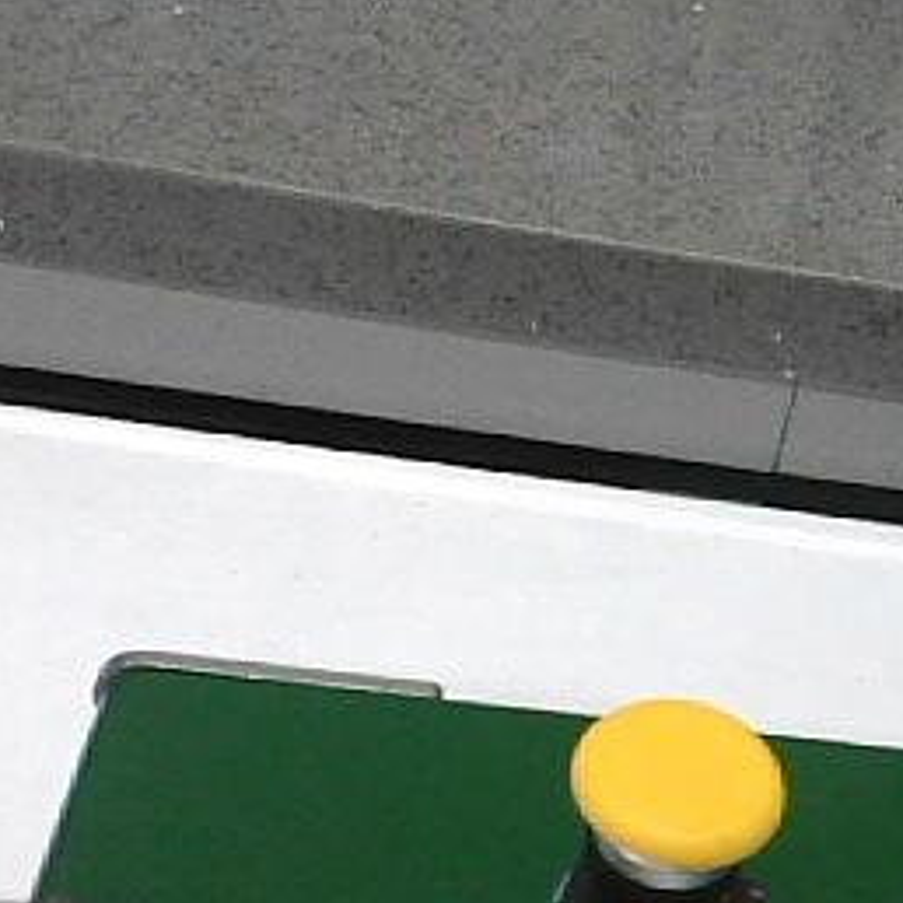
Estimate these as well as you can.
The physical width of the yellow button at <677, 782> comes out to 3.8 cm.
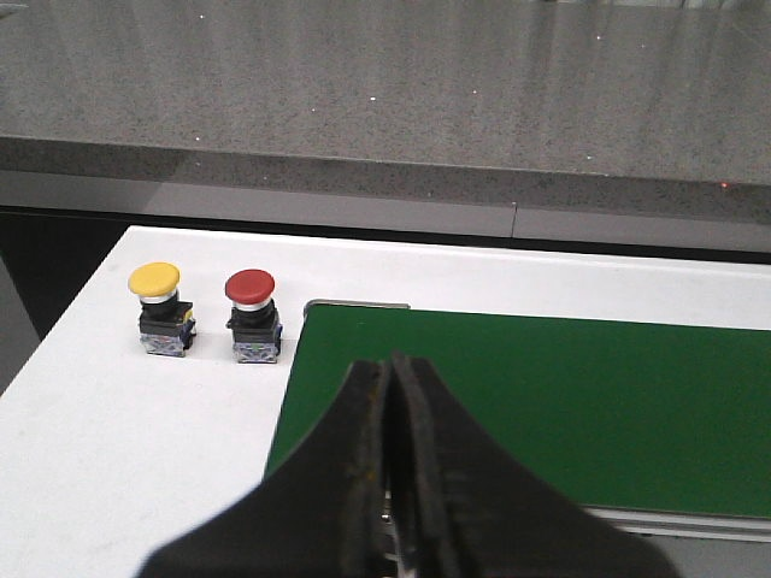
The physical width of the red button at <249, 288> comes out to 3.7 cm.
